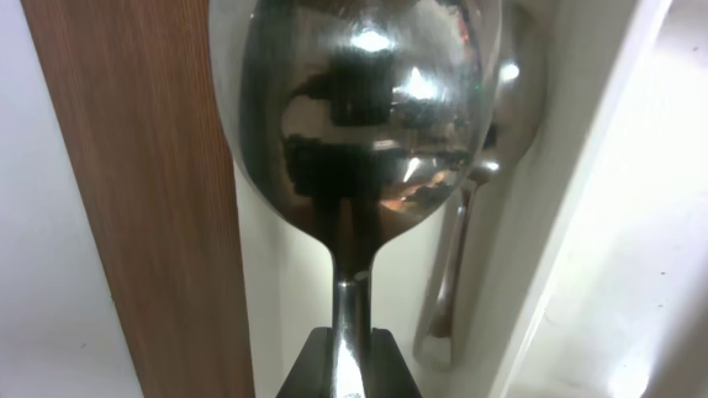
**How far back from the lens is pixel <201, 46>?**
19.7 cm

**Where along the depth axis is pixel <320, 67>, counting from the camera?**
6.7 cm

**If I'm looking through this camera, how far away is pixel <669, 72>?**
13.6 cm

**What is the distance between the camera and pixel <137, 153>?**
24.7 cm

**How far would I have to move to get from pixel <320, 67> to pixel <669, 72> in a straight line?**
13.3 cm

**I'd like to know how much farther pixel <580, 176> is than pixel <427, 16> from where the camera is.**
5.0 cm

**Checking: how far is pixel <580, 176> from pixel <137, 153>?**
24.1 cm

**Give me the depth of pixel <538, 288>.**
13.9 cm

